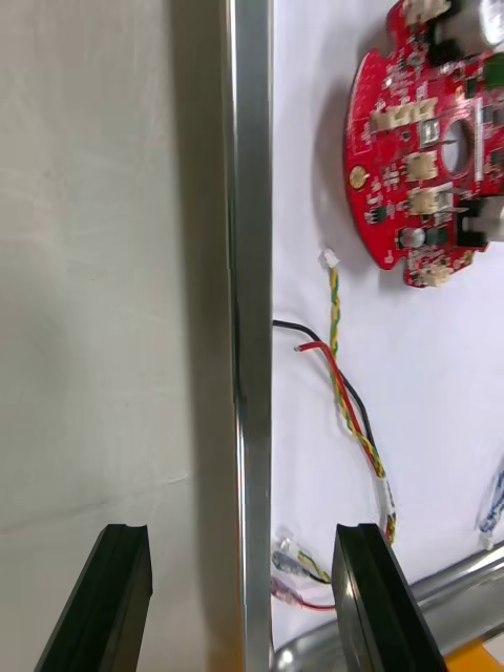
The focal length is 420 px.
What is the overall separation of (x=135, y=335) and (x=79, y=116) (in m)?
0.063

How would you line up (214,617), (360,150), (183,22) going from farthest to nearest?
(214,617), (360,150), (183,22)

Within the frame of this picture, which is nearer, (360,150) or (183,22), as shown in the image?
(183,22)

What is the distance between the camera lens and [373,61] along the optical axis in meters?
0.125

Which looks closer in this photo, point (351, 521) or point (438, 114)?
point (438, 114)

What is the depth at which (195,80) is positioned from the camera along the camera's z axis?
4.56 inches

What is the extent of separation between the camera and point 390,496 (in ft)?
0.673

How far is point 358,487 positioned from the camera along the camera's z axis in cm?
19.6

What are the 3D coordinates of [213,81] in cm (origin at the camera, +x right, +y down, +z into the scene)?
(-0.8, -7.3, 11.8)

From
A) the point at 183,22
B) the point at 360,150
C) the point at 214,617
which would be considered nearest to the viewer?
the point at 183,22

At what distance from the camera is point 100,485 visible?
14.3cm

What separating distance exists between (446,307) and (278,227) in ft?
0.301

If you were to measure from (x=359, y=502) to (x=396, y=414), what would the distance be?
0.157 ft

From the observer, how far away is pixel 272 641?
0.662 feet

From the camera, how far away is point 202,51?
114 millimetres

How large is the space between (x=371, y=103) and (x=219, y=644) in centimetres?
23.4

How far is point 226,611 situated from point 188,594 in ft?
0.086

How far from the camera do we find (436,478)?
0.219 m

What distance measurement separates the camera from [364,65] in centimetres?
12.5

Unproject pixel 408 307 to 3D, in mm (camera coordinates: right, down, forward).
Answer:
(69, -12, 173)

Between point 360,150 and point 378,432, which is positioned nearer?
point 360,150

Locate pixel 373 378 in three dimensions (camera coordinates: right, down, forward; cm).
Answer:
(5.6, 1.8, 17.8)
